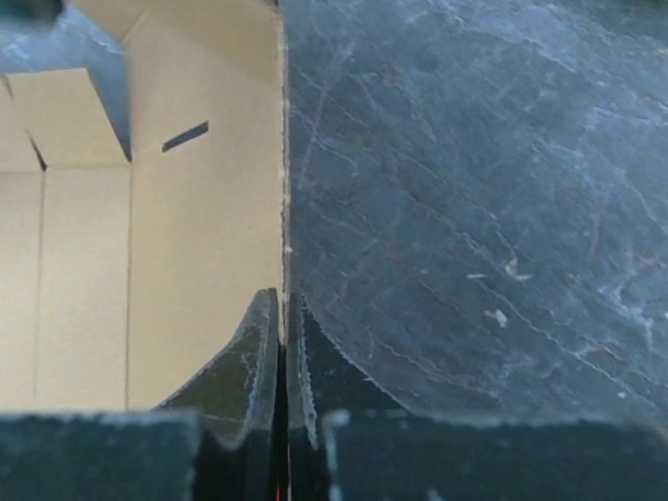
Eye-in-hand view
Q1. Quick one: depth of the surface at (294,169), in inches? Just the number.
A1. 12.6

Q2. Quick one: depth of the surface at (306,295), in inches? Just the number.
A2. 12.4

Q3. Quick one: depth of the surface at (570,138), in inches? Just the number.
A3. 11.7

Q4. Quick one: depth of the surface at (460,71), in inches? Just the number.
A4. 12.1

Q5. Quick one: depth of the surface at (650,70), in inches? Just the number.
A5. 11.5

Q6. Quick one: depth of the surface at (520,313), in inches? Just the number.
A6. 11.6

